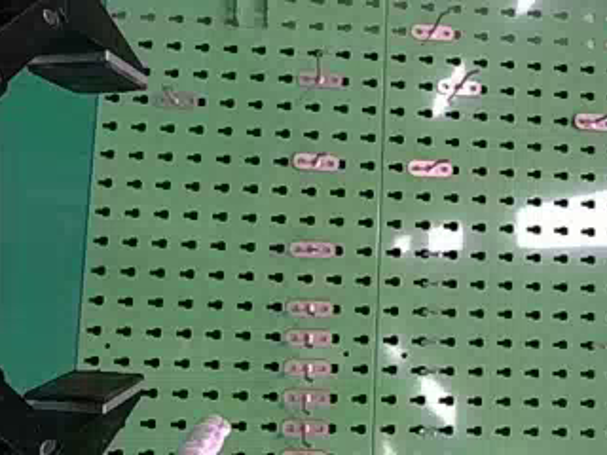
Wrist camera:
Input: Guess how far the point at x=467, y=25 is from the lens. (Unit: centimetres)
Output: 72.4 centimetres
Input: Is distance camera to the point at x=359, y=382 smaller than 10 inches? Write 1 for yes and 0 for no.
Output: 0
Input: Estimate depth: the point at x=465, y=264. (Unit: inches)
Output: 27.2 inches
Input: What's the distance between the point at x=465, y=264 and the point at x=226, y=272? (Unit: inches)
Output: 16.2 inches
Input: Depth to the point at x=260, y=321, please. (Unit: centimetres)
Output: 69.9 centimetres
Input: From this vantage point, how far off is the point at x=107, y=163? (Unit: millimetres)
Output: 730 millimetres
